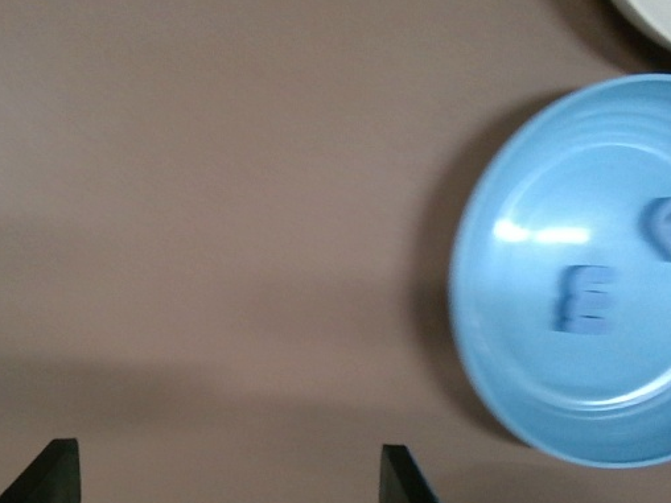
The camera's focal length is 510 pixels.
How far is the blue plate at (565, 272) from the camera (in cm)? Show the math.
Real span ≈ 17.7 cm
Edge pixels: (565, 97), (565, 458)
Span in the image = 458 - 97 = 361 px
Depth = focal length * real span / span in the image = 510 * 17.7 / 361 = 25.0 cm
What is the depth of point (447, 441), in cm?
28.0
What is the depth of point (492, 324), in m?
0.265
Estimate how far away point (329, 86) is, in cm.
24.8
